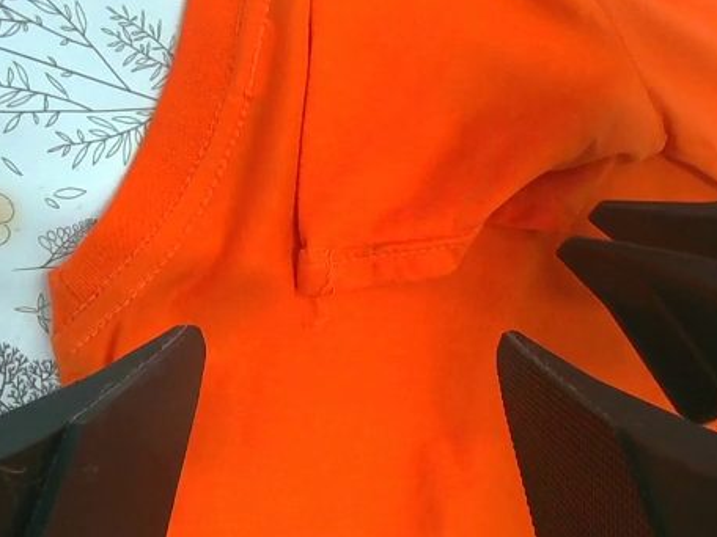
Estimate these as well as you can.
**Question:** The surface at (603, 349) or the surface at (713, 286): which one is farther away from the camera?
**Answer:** The surface at (603, 349).

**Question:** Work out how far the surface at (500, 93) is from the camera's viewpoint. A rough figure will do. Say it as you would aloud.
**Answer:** Twenty-four centimetres.

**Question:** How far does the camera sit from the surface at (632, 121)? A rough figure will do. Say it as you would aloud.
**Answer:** Twenty-six centimetres.

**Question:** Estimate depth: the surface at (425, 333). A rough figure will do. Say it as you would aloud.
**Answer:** Twenty-five centimetres.

